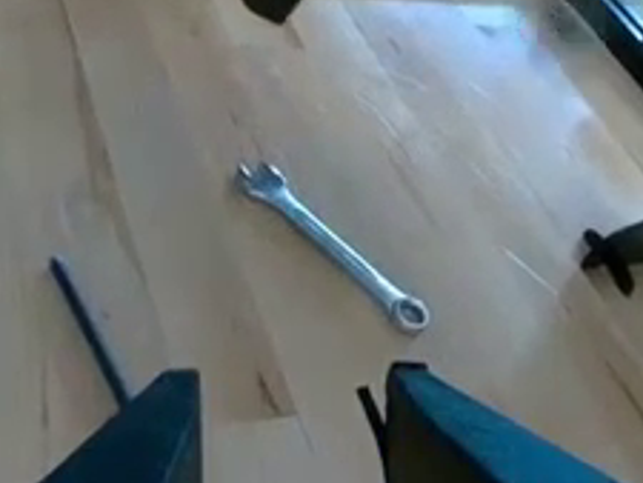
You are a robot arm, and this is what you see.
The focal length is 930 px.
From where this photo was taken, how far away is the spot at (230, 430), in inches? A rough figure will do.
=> approx. 13 inches
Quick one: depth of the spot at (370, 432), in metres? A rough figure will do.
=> approx. 0.35 metres
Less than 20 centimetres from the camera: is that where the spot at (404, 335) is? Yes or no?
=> no
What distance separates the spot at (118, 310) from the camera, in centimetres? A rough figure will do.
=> approx. 35 centimetres
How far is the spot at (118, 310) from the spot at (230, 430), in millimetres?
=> approx. 65 millimetres
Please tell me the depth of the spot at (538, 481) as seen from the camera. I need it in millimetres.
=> approx. 77 millimetres
